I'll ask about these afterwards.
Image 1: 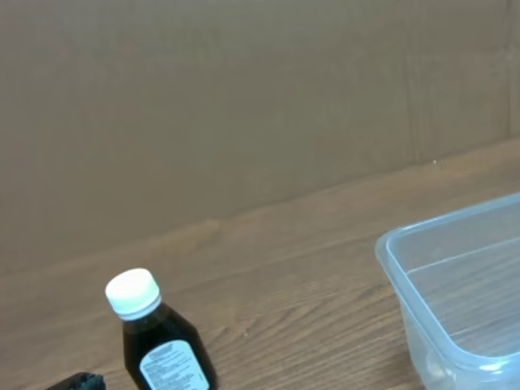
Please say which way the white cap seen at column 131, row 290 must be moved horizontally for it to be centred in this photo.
Right.
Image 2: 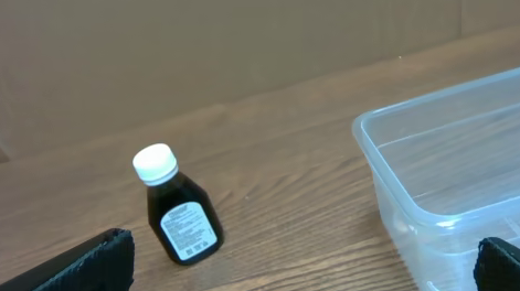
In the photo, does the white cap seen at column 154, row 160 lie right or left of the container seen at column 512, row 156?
Left.
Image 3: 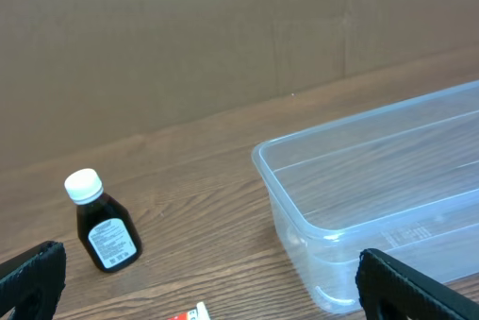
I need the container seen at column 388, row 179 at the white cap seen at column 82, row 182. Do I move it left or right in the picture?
Left.
